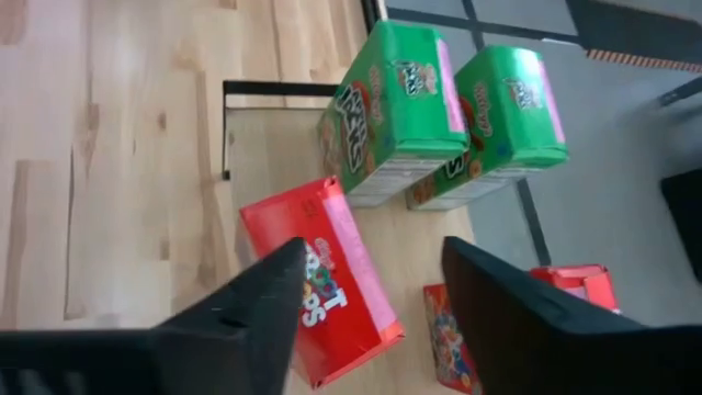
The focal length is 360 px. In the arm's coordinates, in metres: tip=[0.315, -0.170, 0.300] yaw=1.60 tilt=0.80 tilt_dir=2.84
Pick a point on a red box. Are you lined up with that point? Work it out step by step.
Red box: pixel (333, 279)
Spot straight below the gripper: (350, 274)
Error right in the image ≈ -0.006 m
Error up in the image ≈ -0.002 m
Image right, in the arm's axes = (cos(yaw), sin(yaw)) = (cos(1.60), sin(1.60)) = (-0.029, 1.000)
Image up, in the arm's axes = (-sin(yaw), cos(yaw)) = (-1.000, -0.029)
Move = error right × image right + error up × image up = -0.006 × (-0.029, 1.000) + (-0.002) × (-1.000, -0.029) = (0.002, -0.006) m
Goal = tip + move = (0.315, -0.170) + (0.002, -0.006) = (0.317, -0.176) m
Distance to move = √(0.002² + (-0.006)²) = 0.006 m
Lined up (within 0.02 m)? 0.006 < 0.02, so yes
